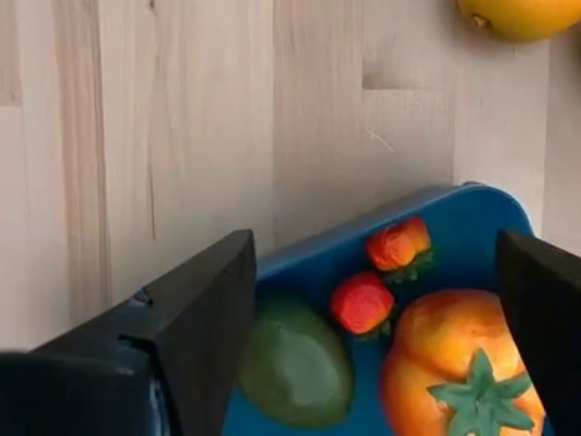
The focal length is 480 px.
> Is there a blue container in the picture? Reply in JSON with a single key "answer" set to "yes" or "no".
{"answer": "yes"}
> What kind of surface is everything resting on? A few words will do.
A light wooden surface
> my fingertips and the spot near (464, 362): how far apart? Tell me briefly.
approx 116 mm
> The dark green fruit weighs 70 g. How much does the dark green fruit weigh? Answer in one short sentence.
The dark green fruit weighs 70 g.
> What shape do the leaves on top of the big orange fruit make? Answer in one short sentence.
The green leaves form a star shape.
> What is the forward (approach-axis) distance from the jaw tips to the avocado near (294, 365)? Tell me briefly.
76 mm.
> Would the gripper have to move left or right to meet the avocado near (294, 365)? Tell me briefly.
Left!
